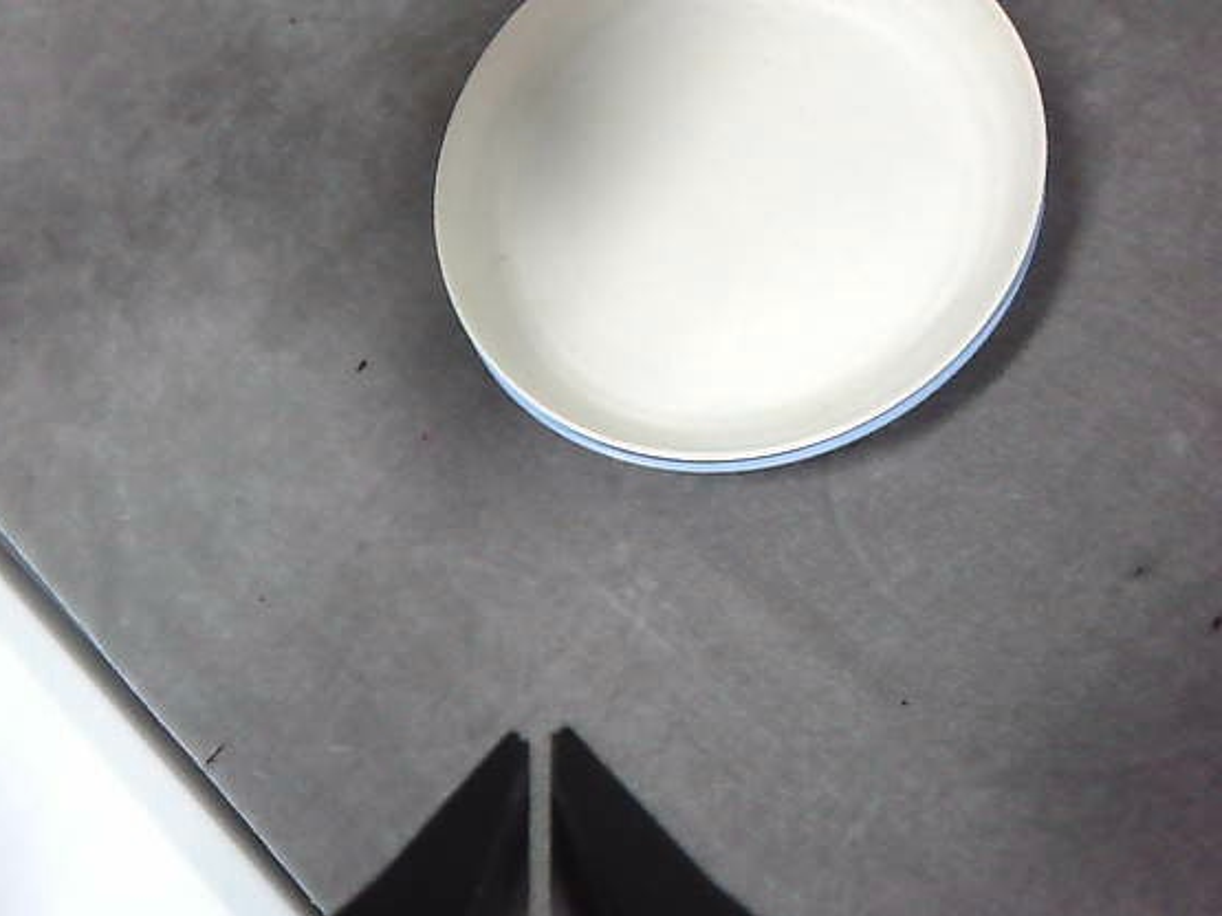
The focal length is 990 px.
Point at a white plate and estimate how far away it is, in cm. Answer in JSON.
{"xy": [734, 225], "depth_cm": 35.7}
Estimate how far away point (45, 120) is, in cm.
47.9
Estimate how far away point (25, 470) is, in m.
0.42
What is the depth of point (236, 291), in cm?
41.9
